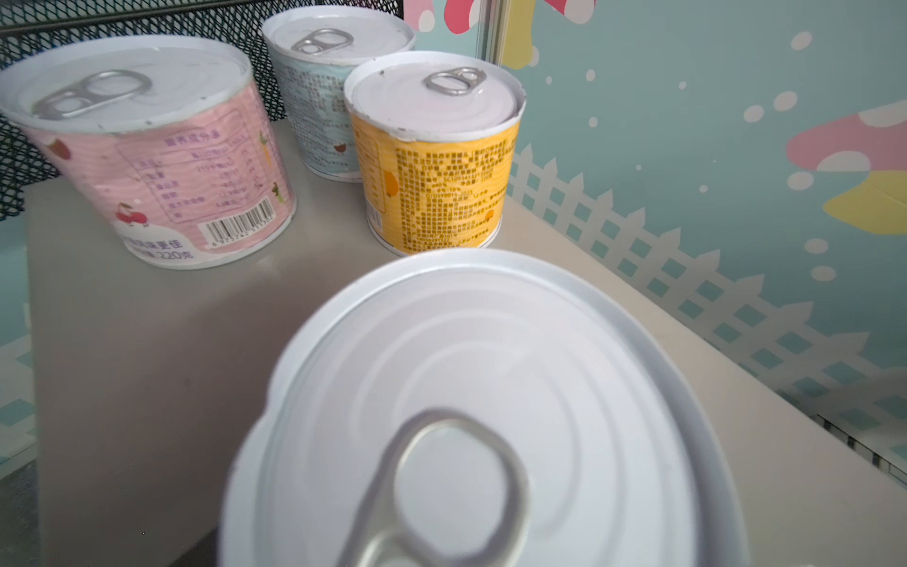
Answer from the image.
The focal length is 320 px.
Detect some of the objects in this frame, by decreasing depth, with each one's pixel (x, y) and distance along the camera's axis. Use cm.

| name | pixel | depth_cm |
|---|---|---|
| yellow can | [435, 133] | 11.0 |
| pink can | [170, 139] | 10.8 |

